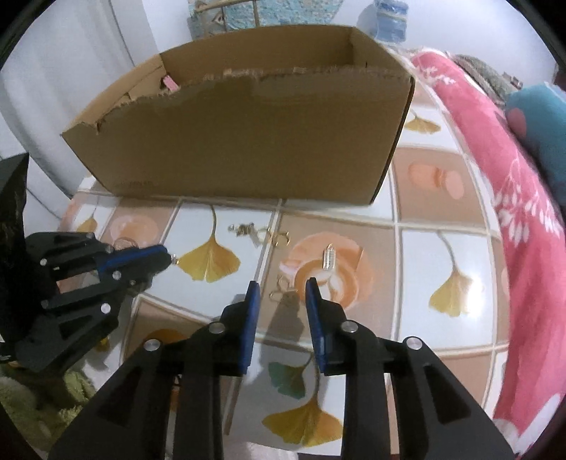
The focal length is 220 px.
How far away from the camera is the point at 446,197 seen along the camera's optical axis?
15.4 cm

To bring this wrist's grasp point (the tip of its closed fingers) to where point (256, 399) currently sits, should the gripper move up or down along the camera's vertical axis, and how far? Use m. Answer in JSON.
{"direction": "down", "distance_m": 0.070}

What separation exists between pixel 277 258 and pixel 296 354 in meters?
0.069

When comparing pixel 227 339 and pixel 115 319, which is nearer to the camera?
pixel 227 339

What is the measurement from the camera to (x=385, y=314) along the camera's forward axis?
129mm

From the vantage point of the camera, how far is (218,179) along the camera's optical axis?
0.552 ft

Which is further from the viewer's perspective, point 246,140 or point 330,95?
point 246,140

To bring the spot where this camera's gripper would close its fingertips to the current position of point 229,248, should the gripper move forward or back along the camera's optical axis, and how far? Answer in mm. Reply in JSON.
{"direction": "forward", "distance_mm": 36}

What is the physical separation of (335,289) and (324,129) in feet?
0.336

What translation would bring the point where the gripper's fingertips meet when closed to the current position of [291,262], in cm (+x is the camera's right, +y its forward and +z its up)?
(0.7, 2.6, 1.6)

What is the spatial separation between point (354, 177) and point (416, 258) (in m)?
0.078

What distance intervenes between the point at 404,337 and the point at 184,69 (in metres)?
0.429

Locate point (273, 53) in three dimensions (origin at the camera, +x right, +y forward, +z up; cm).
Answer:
(-1.0, 22.7, 25.2)

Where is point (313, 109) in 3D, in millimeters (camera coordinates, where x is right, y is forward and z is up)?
(18, 101, 66)

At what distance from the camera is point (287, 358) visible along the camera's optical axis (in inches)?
4.84

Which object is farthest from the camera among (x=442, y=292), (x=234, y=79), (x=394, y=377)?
(x=442, y=292)

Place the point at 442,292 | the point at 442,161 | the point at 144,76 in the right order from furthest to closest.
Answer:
the point at 144,76, the point at 442,161, the point at 442,292

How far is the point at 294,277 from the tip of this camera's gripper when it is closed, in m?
0.023

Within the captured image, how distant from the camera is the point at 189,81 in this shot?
0.270 metres

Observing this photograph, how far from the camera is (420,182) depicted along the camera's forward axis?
0.169m

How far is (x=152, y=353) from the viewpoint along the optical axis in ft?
0.199

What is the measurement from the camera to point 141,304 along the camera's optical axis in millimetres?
146

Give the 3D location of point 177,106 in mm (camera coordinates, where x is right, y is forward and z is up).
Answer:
(-62, 104, 76)

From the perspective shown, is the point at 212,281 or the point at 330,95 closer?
the point at 330,95

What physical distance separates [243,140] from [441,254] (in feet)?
0.550

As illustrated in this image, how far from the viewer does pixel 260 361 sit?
123 millimetres

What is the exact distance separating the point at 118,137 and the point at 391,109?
0.191m
